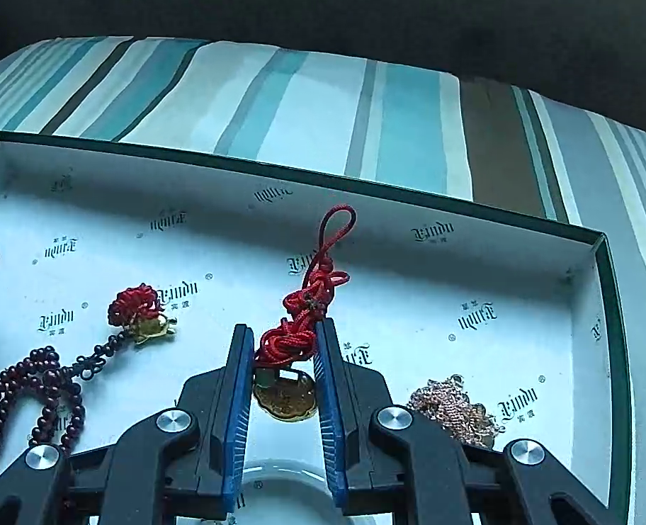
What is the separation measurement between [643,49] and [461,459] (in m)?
0.635

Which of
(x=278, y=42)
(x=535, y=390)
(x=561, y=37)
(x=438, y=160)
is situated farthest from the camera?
(x=278, y=42)

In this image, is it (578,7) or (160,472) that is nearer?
(160,472)

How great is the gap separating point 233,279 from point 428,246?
0.086m

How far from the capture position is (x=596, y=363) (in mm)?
148

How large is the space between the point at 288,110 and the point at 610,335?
21.8 cm

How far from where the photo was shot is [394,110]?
0.281 meters

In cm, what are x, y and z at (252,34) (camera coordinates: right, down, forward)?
(-9.6, -32.2, 55.2)

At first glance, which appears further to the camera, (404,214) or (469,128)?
(469,128)

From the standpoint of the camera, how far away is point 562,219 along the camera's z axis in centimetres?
23.7

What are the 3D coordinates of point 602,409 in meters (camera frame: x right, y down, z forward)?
(0.106, 0.057, 0.134)

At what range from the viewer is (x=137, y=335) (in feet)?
0.539

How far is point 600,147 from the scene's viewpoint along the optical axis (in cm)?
28.2

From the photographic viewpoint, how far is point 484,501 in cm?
6.7

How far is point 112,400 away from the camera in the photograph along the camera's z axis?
0.496 ft

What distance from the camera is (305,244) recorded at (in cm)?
19.6

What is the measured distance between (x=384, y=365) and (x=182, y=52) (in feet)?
1.010

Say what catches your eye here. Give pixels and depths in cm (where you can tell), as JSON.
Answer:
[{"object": "red knotted cord", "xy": [304, 315]}, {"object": "dark red bead strand", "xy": [25, 414]}, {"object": "brass pendant", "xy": [285, 397], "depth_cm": 11.8}]
